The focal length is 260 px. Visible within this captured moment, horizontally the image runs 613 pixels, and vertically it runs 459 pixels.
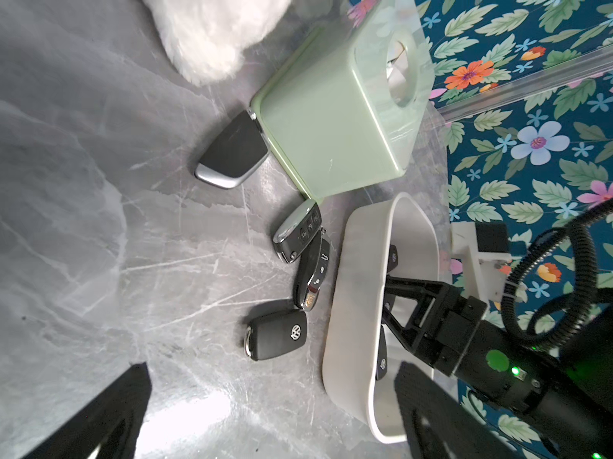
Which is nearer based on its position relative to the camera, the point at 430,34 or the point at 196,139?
the point at 196,139

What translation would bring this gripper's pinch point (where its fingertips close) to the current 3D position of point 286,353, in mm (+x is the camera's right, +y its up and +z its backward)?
(-10, -61, -150)

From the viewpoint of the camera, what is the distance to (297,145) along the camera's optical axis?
9.12 inches

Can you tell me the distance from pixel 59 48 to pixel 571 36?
786 mm

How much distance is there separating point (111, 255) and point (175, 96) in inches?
4.49

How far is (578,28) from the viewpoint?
20.53 inches

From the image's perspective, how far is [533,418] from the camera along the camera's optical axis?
20.0 centimetres

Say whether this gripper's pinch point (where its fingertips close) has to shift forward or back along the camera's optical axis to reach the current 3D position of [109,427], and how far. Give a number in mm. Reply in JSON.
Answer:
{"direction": "back", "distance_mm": 29}

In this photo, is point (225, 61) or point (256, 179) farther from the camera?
point (256, 179)

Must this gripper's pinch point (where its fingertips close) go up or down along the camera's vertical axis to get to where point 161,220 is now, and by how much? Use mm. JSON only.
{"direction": "up", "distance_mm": 57}

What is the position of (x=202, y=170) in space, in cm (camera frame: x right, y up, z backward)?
(-7.6, 4.0, -17.9)

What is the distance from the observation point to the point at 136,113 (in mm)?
157

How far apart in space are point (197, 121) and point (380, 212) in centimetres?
20.4

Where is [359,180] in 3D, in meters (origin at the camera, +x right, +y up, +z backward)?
(0.046, 0.042, -0.240)

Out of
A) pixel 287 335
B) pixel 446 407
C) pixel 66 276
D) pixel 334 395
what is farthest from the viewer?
pixel 334 395

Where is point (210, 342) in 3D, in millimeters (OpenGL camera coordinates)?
(-73, -81, -187)

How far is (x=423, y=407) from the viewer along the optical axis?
0.083 m

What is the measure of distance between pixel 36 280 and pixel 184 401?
11.5 centimetres

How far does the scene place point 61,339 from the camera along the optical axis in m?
0.122

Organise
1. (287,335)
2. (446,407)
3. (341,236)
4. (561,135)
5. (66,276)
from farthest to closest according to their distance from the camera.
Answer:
(561,135), (341,236), (287,335), (66,276), (446,407)

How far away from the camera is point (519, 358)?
21.1 cm

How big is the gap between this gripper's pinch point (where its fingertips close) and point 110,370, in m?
0.116

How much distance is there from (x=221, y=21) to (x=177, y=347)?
0.663ft

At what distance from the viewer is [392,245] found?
39.6 cm

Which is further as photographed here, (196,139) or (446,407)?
(196,139)

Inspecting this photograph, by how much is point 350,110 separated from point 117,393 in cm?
20.0

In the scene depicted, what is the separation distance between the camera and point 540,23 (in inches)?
19.82
